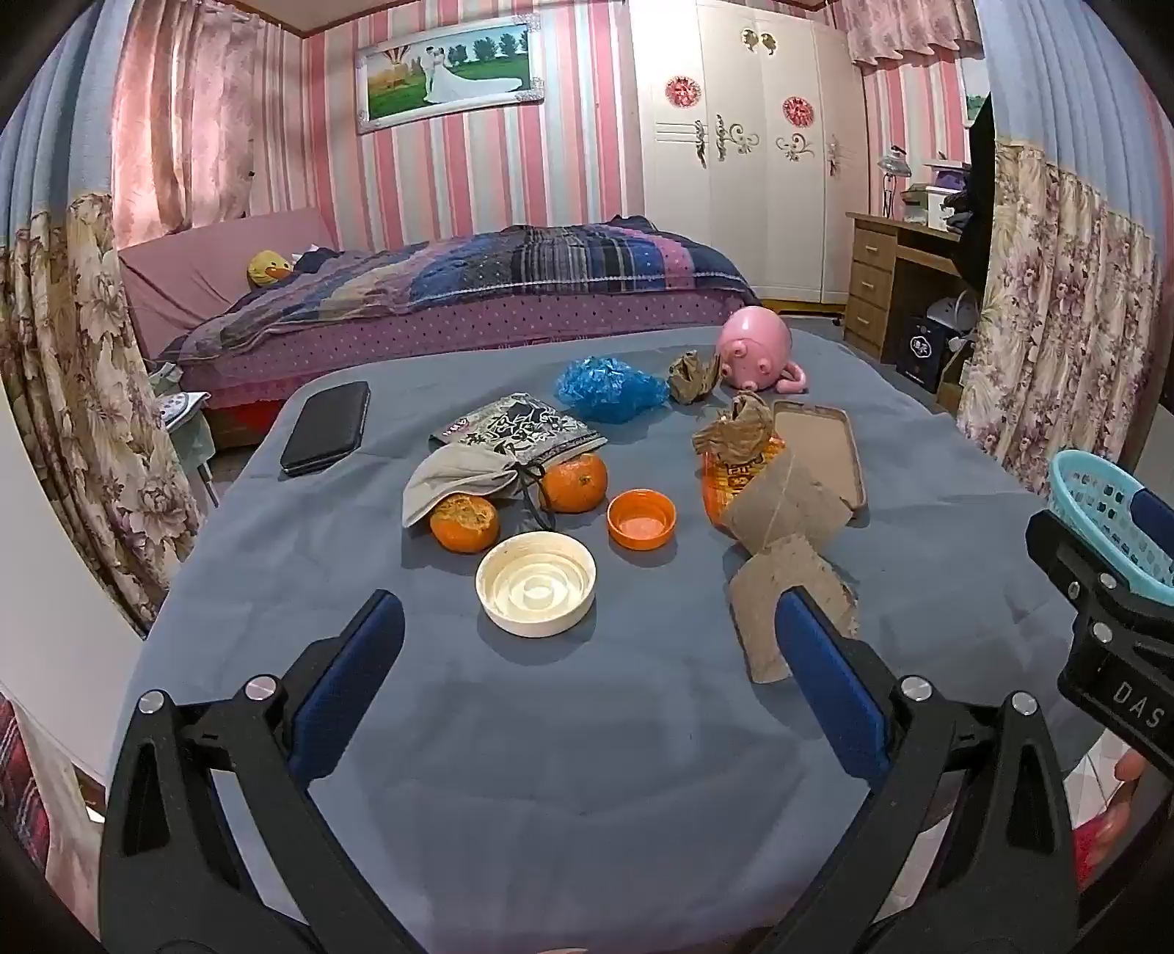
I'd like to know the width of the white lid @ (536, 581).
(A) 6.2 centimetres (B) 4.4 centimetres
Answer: (A)
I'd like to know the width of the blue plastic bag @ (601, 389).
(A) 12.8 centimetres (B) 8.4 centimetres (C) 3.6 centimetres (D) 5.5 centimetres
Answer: (D)
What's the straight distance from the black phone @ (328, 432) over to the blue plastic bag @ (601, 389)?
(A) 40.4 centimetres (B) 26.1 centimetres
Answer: (B)
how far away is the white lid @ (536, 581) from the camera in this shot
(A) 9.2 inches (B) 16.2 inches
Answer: (A)
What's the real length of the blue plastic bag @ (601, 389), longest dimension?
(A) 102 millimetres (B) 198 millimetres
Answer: (A)
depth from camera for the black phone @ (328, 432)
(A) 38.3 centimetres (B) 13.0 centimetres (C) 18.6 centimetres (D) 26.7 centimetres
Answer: (A)
